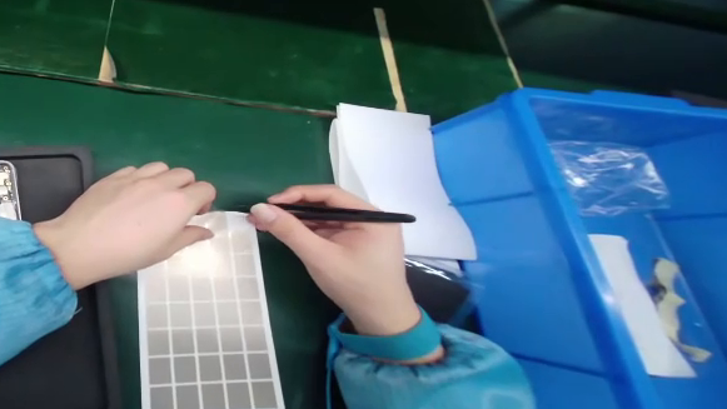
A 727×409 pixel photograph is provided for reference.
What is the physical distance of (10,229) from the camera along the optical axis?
17.4cm

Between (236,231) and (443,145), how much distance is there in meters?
0.232

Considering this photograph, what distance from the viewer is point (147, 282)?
0.285 metres

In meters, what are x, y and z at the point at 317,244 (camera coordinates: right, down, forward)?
(-0.027, 0.037, 0.305)

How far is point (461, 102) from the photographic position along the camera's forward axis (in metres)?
0.510

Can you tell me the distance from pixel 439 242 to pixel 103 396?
321 millimetres

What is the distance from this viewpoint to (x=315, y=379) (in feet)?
1.148

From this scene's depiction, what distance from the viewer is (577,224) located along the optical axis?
38.9 cm

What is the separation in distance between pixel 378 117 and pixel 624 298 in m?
0.286

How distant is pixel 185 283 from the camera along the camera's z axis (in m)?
0.304

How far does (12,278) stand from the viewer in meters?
0.155

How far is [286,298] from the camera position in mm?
348

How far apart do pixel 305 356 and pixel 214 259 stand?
0.363ft

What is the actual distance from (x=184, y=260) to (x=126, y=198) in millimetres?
105

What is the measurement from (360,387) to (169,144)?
0.257 metres

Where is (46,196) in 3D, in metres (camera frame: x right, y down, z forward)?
(-0.208, 0.002, 0.237)

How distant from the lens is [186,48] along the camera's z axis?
13.58 inches

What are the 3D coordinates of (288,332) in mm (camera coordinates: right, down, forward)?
(-52, 129, 345)
